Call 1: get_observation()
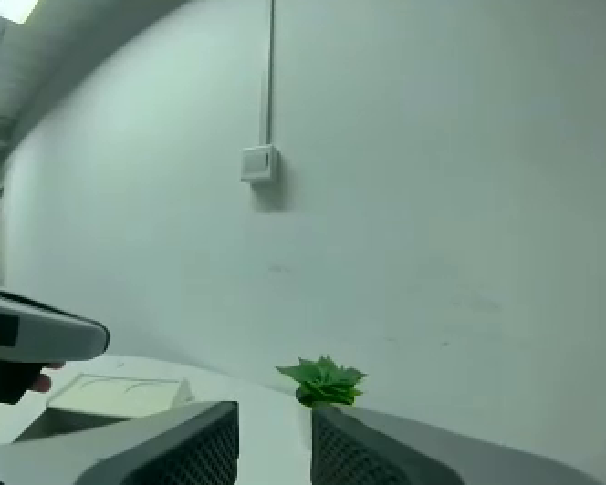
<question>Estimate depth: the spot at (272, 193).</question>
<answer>690 millimeters</answer>
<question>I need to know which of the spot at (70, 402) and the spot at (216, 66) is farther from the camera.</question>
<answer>the spot at (216, 66)</answer>
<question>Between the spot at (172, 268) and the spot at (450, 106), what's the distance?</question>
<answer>868 millimeters</answer>
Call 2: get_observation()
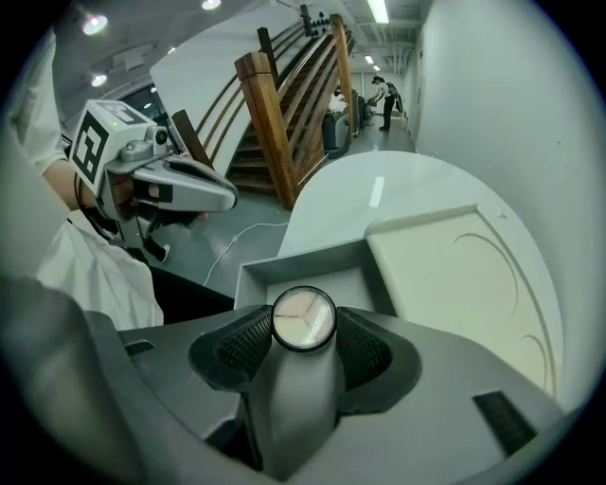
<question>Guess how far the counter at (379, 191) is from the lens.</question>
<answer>260 millimeters</answer>
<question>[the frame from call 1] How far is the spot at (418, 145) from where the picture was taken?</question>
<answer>565 millimeters</answer>
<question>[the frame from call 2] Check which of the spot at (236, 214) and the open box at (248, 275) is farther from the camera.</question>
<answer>the spot at (236, 214)</answer>
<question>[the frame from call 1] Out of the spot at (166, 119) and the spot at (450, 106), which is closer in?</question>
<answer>the spot at (450, 106)</answer>
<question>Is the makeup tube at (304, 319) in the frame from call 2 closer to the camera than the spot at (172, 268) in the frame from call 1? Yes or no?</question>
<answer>yes</answer>
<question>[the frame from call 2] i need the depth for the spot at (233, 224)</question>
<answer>1521 millimeters</answer>
